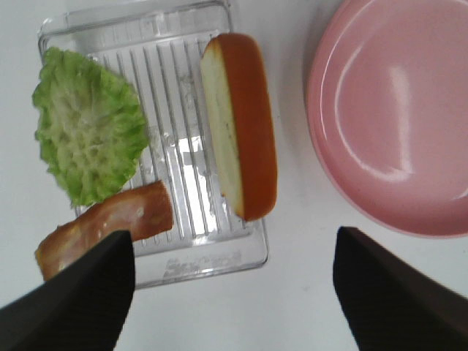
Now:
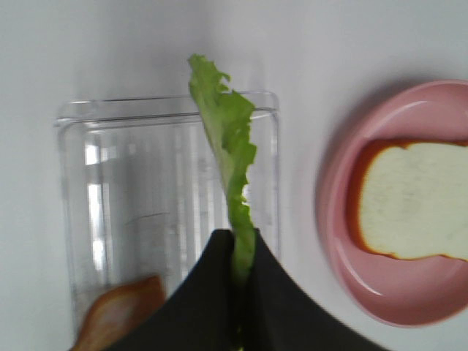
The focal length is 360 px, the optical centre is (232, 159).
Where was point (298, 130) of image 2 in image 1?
[279, 35]
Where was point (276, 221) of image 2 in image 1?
hidden
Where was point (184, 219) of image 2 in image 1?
[178, 131]
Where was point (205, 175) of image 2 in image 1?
[191, 88]
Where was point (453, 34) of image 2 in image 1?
out of view
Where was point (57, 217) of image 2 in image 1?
hidden
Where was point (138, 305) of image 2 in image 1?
[146, 206]
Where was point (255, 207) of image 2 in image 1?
hidden
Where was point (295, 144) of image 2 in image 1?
[277, 49]
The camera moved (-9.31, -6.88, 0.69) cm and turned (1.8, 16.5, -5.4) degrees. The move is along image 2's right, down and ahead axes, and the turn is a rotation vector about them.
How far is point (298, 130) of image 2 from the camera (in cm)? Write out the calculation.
In image 1: (279, 35)
Lens distortion: small
With the camera's turn undone = (279, 35) rotated by (-1.8, -16.5, 5.4) degrees = (186, 48)
Disparity in x = 186 - 298 = -112 px
Pixels from centre = 186 - 232 = -46 px
Depth = (focal length * move right - pixels from centre * move ahead) / disparity = (360 * (-9.31) - (-46) * 0.69) / (-112) = (-3351.6 - (-31.74)) / (-112) = -3319.86 / (-112) = 29.6 cm
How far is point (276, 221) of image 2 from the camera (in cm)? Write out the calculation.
In image 1: hidden, so can't triangulate
Depth ≈ 29.6 cm
